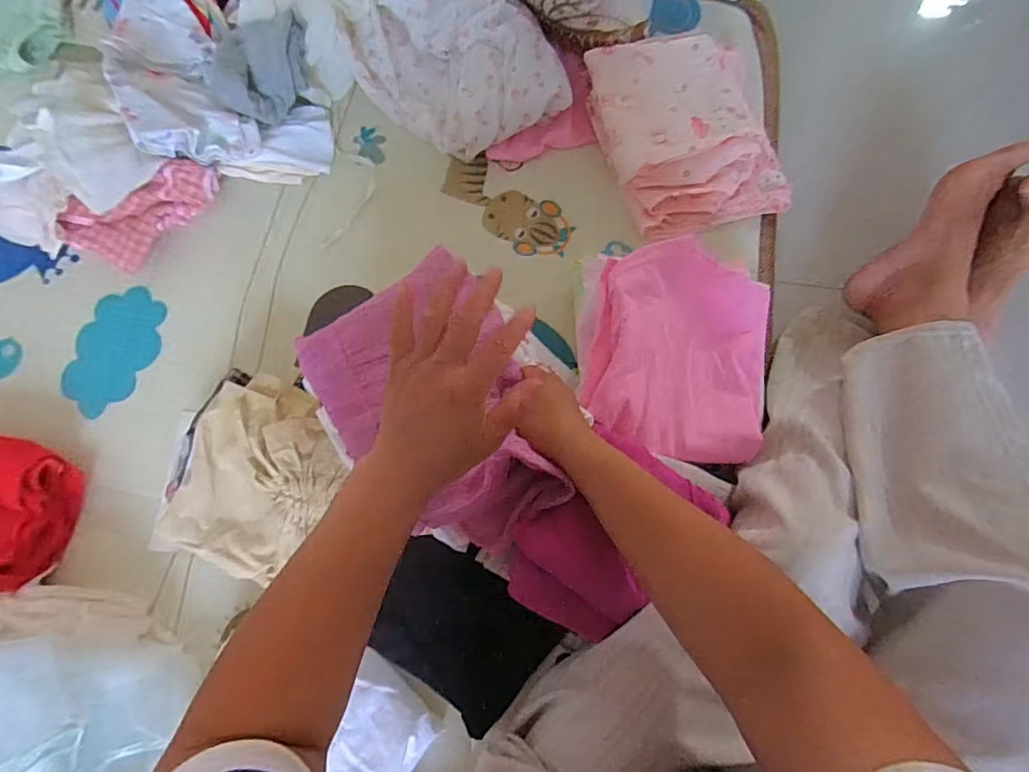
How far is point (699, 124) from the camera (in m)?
0.61
